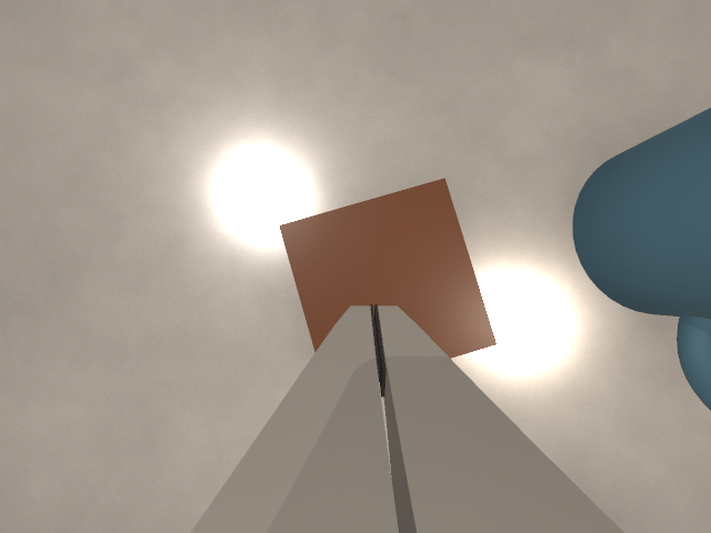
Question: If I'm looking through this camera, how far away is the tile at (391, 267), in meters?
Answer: About 0.152 m.

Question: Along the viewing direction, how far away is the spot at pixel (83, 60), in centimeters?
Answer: About 16.5 cm.

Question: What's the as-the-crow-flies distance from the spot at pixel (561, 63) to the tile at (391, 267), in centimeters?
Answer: About 12.2 cm.

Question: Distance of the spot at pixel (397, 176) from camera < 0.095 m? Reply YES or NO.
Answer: NO.

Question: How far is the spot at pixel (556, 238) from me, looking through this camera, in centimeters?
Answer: About 16.3 cm.

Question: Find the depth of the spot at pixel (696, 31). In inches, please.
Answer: About 6.7 in.

